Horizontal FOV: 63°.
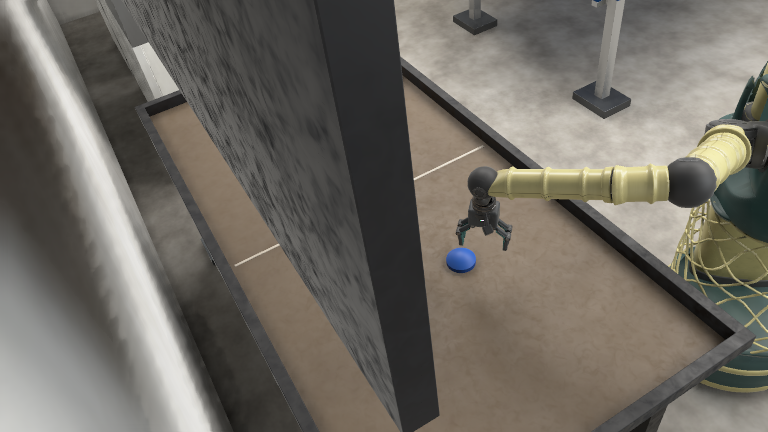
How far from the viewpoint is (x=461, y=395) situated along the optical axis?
62.83 inches

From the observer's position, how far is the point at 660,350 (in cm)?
162.0

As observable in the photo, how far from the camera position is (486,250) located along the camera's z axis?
1929 millimetres

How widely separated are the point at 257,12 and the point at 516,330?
1.344 m

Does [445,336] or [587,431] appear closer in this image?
[587,431]

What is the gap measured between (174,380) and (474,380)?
2.444ft

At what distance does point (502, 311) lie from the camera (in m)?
1.763

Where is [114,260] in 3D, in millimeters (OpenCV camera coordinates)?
(-630, 104, 1460)

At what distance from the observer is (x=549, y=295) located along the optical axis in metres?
1.783

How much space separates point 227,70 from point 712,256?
2117 mm

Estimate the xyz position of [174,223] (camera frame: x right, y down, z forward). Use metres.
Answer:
(-1.121, 0.040, 3.342)

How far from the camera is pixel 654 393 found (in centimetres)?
148.7

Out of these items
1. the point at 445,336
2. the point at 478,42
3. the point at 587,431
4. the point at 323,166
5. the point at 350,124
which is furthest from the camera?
the point at 478,42

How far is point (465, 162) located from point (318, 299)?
4.337ft

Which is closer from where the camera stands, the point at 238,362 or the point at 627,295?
the point at 627,295

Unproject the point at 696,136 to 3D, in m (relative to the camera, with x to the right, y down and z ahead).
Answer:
(1.676, -0.426, 3.349)

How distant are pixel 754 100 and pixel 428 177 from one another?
1049 mm

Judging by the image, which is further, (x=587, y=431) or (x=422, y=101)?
(x=422, y=101)

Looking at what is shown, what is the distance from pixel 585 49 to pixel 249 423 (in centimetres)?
309.5

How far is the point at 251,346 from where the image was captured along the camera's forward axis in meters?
2.724

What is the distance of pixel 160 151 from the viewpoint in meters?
2.406

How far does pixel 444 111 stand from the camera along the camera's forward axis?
246.0cm

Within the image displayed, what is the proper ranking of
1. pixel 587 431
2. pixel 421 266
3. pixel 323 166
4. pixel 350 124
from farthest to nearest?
1. pixel 587 431
2. pixel 421 266
3. pixel 323 166
4. pixel 350 124
